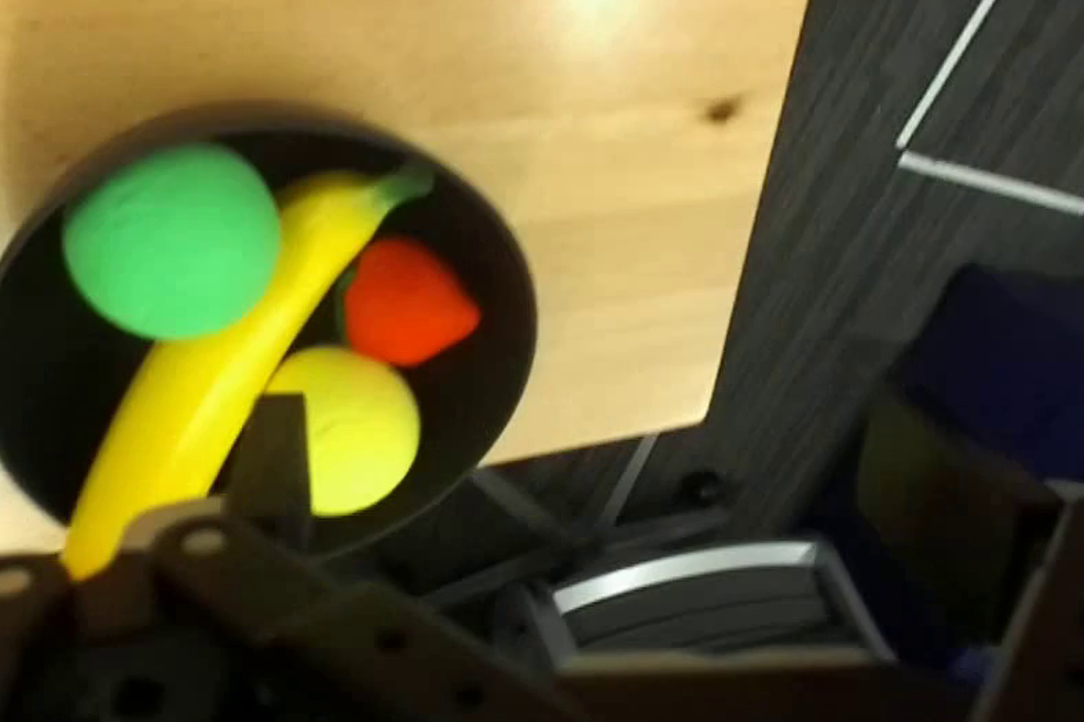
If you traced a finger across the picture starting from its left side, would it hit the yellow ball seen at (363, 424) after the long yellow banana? yes
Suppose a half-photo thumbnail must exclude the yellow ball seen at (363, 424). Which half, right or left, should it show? right
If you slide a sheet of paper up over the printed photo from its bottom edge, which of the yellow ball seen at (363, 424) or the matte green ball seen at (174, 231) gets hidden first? the yellow ball
